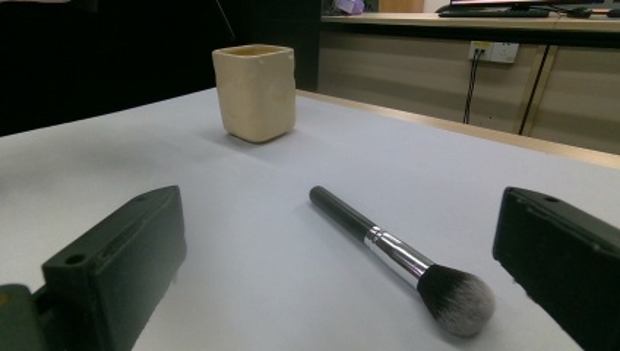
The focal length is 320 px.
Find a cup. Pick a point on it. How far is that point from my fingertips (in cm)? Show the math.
Where the fingertips would meet: at (334, 193), depth ≈ 11.2 cm
Cup: at (255, 91), depth ≈ 37.1 cm
Forward = object depth - fingertip depth = 37.1 - 11.2 = 25.9 cm
Right of the fingertips ≈ -7.2 cm
Down from the fingertips ≈ -10.4 cm
Distance = √(forward² + right² + down²) = √(25.9² + (-7.2)² + (-10.4)²) = 28.8 cm
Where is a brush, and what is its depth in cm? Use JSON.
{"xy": [379, 244], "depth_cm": 22.0}
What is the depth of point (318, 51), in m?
1.42
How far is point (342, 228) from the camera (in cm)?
25.8
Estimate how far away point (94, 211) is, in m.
0.29
